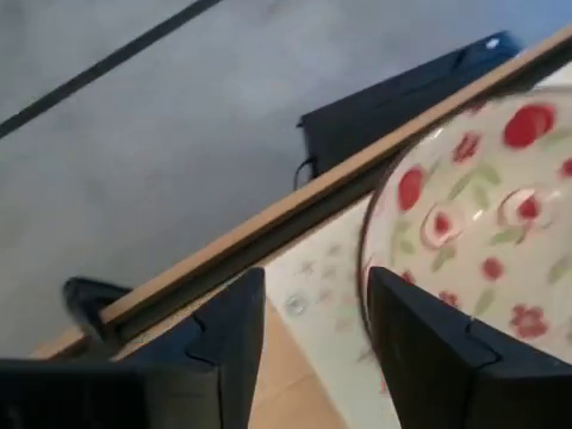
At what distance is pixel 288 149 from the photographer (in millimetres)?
1445

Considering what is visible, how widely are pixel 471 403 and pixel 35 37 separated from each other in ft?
7.376

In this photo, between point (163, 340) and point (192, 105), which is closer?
point (163, 340)

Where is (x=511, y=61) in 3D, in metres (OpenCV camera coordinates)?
(0.206, -0.140, 0.359)

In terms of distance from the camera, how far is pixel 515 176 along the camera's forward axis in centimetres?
19.1

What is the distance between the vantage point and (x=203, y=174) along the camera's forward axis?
1448mm

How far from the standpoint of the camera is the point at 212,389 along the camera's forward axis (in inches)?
2.32

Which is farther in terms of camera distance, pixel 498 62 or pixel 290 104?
pixel 290 104

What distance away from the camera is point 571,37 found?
1.175 feet

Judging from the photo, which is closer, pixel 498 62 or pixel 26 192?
pixel 498 62

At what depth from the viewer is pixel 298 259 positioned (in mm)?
197

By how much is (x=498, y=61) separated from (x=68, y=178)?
58.93 inches

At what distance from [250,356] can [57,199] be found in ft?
5.451

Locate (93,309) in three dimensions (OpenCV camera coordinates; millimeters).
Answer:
(-171, 84, 333)

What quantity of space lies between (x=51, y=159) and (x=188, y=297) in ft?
5.027

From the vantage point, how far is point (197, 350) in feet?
0.200

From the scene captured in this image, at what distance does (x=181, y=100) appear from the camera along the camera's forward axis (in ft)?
5.156

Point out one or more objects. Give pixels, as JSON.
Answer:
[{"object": "red-speckled bowl", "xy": [516, 204]}]
